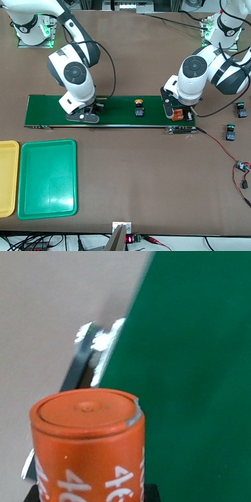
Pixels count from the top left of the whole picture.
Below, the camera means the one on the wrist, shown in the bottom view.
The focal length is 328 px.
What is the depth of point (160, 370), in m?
0.210
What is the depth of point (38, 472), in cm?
12.7
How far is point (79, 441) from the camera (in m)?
0.113
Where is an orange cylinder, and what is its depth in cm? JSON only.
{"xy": [87, 467], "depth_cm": 11.5}
